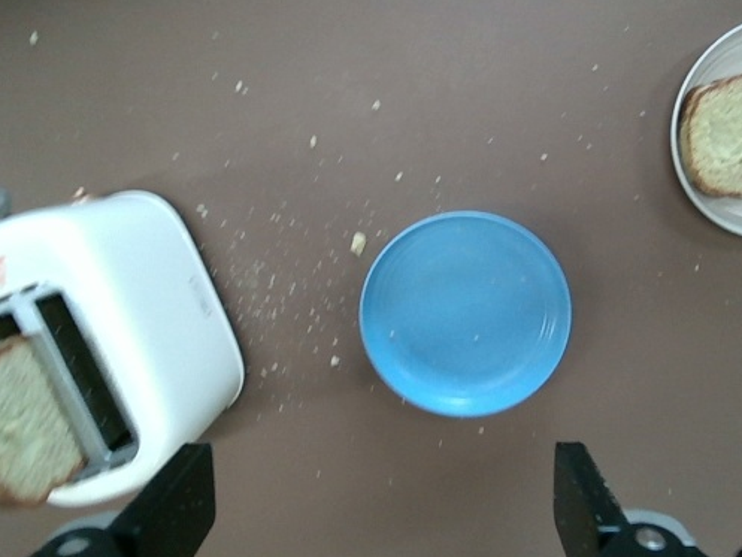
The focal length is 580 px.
**Which side of the gripper, left or right, faces away from the toaster in the camera image?**
right

**If the photo were mistakenly rotated 180 degrees and then flipped top-to-bottom, which side of centre would the toaster be on, left or right?**
right

